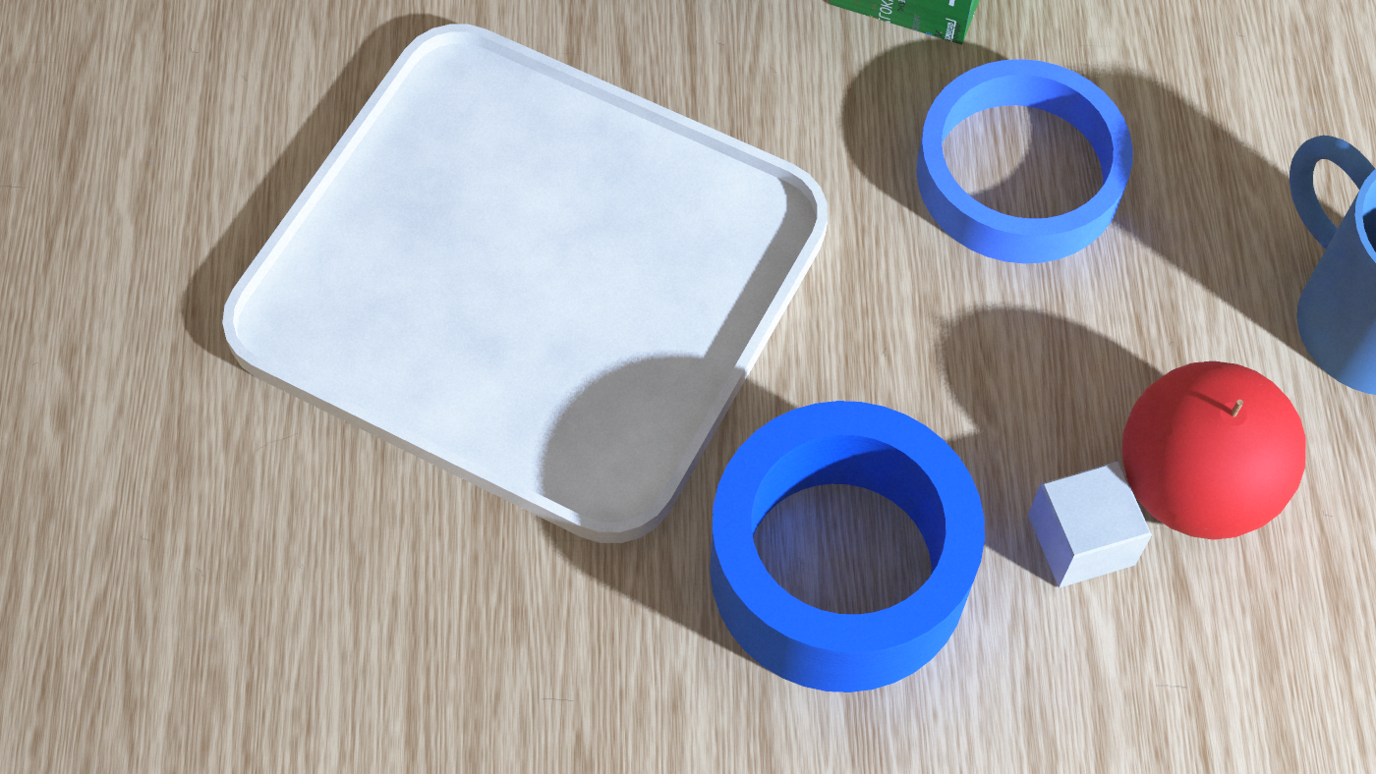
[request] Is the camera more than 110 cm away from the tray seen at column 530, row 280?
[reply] No.
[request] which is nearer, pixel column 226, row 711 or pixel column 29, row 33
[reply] Pixel column 226, row 711.
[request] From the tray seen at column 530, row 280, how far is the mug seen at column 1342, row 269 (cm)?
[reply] 34.2 cm.
